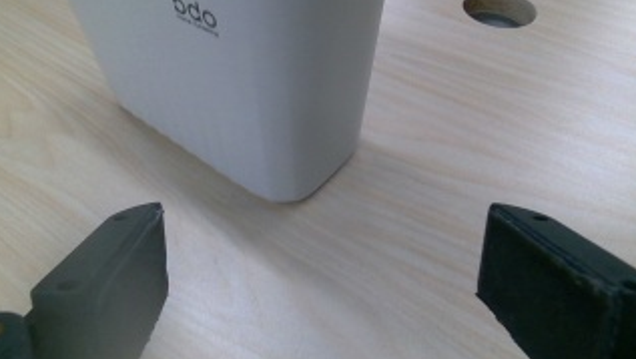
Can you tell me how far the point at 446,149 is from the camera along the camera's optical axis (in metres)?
0.237

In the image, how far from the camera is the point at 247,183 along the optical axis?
0.204 m

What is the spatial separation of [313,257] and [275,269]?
0.018 metres

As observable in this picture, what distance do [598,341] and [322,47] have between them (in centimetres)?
11.0

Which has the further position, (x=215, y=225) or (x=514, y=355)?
(x=215, y=225)

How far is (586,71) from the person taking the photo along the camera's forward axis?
0.919 feet

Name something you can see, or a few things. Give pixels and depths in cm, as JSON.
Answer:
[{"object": "container", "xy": [229, 71], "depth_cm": 15.0}]

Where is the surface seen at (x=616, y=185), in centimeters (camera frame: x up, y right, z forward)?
(-0.3, 14.5, 22.4)

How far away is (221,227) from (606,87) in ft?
0.779

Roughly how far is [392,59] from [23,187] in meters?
0.227

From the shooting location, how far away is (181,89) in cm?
18.2

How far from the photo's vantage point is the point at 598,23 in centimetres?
31.2

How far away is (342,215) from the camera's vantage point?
207 mm

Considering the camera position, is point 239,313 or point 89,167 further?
point 89,167

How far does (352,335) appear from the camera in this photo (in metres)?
0.171

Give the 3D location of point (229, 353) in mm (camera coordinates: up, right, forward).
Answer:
(-68, -34, 164)

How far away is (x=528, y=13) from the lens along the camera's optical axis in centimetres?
32.8

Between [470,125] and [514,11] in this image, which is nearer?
[470,125]
